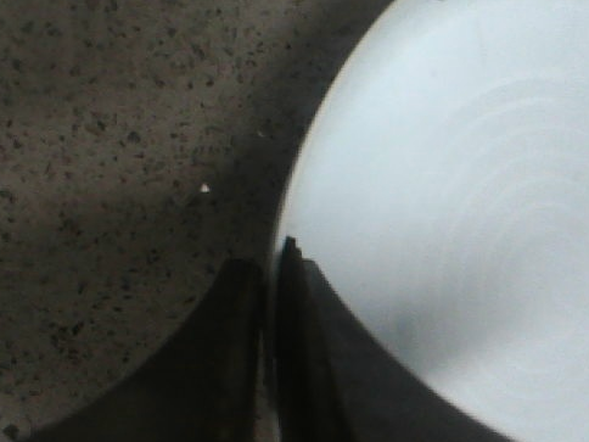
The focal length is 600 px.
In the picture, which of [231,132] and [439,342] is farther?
[439,342]

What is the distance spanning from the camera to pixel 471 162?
0.545 feet

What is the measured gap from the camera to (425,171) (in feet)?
0.528

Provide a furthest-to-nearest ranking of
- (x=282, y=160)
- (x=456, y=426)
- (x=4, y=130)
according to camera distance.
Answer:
(x=282, y=160) > (x=4, y=130) > (x=456, y=426)

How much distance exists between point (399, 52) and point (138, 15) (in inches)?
2.58

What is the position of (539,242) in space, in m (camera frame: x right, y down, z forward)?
(0.071, 0.006, 0.177)

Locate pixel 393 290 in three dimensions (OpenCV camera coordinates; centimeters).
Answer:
(2.6, 1.8, 16.0)

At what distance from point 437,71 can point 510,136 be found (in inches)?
1.21

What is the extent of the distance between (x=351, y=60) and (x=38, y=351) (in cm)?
9.8

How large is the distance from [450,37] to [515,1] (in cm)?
2.1

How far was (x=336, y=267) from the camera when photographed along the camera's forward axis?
0.152m

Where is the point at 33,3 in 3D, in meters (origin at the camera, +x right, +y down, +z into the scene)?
(-0.058, -0.048, 0.127)

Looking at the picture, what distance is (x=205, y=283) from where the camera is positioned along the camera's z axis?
0.476 ft

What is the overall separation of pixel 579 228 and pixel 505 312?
0.035 metres

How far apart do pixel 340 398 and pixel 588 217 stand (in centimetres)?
13.8

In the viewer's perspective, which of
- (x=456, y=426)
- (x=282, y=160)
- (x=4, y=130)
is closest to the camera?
(x=456, y=426)

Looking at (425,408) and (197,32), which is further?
(197,32)

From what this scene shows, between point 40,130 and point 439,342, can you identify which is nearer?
point 40,130

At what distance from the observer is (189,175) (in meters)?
0.142

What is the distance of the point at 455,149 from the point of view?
164mm

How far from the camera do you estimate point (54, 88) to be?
12.9 cm

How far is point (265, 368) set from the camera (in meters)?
0.129

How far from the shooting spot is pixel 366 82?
0.490ft
